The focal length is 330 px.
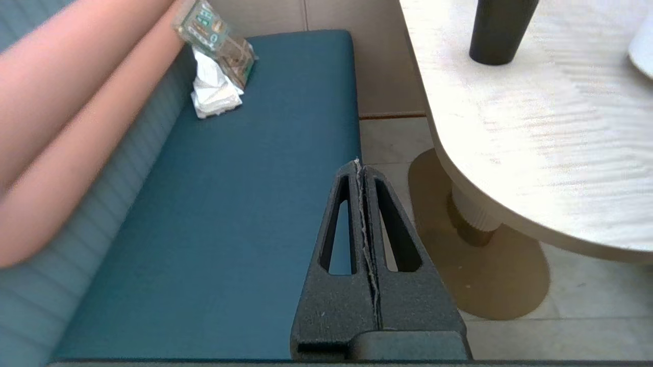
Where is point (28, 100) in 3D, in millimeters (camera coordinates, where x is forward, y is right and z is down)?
(471, -427, -123)

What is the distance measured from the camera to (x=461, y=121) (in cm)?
38.8

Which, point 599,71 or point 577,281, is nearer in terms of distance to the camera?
point 599,71

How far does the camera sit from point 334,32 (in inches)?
48.78

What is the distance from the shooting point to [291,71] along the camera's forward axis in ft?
3.505

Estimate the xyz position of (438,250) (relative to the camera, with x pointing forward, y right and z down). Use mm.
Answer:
(1011, 338, 192)

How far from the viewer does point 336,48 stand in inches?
45.31

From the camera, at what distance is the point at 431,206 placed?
1.119 m

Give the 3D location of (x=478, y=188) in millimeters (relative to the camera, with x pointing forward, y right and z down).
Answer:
(317, 145, 1)

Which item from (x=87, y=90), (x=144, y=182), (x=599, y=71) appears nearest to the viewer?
(x=599, y=71)

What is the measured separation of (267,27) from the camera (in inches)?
52.51

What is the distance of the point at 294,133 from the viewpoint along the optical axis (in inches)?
33.44

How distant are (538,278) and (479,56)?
741 millimetres

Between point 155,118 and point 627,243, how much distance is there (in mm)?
916

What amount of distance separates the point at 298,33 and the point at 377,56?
337 millimetres

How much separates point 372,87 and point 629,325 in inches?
45.80

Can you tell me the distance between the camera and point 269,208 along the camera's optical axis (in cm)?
68.9

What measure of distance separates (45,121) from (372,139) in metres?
1.133

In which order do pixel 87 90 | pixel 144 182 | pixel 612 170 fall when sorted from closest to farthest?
1. pixel 612 170
2. pixel 87 90
3. pixel 144 182

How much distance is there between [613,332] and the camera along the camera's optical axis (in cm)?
82.6

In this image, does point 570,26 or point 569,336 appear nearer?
point 570,26

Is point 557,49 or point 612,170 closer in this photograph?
point 612,170

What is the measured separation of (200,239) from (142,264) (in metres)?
0.113
